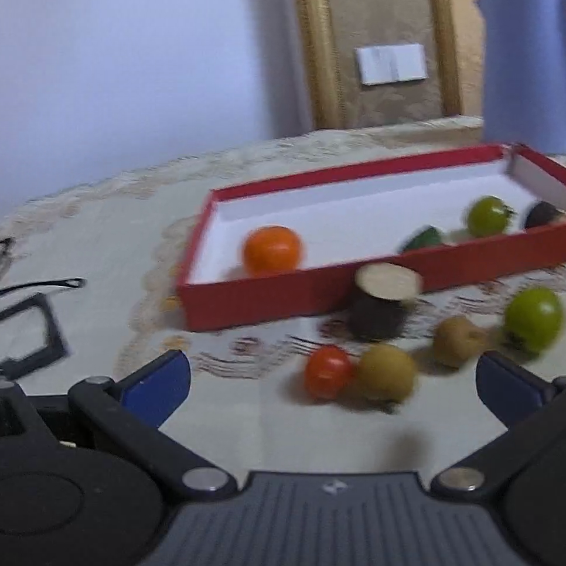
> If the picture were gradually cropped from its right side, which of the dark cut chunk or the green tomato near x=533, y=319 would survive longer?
the dark cut chunk
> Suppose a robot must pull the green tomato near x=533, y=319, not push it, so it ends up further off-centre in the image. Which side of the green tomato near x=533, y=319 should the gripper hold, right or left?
right
